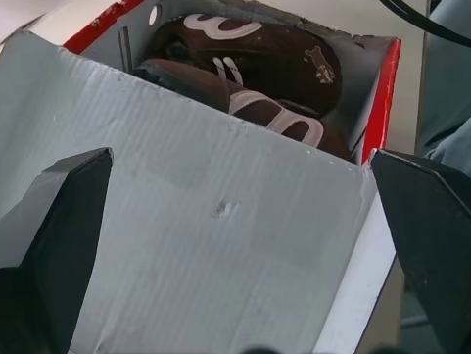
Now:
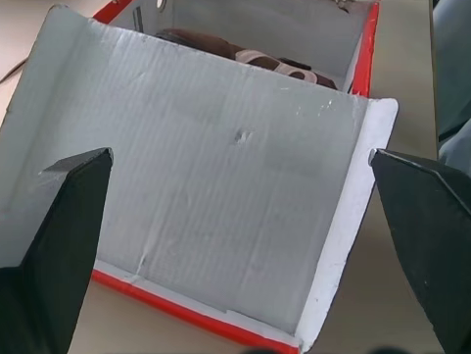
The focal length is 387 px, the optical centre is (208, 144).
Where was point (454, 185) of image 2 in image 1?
on the gripper
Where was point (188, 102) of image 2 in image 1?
[165, 160]
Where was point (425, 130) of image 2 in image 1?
hidden
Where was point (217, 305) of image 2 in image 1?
out of view
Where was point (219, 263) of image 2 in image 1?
out of view
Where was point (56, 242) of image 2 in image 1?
on the gripper
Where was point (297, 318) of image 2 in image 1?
out of view
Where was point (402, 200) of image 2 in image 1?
on the gripper
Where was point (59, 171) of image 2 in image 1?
on the gripper
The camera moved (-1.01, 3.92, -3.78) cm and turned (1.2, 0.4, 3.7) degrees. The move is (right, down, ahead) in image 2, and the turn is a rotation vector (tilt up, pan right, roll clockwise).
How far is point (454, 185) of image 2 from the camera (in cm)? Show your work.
In image 1: it moves with the camera, so can't triangulate
Depth ≈ 7.3 cm
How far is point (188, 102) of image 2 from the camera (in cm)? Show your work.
In image 1: (165, 160)
Lens distortion: small
Without the rotation = (165, 160) rotated by (-1.2, -0.4, -3.7) degrees = (164, 171)
Parallax in y = 171 − 102 = 69 px
Pixels from centre = 171 − 144 = 27 px
Depth = (focal length × move down − pixels from centre × move ahead) ÷ parallax = (387 × 3.92 − 27 × (-3.78)) ÷ 69 = (1517.04 − (-102.06)) ÷ 69 = 1619.1 ÷ 69 = 23.5 cm
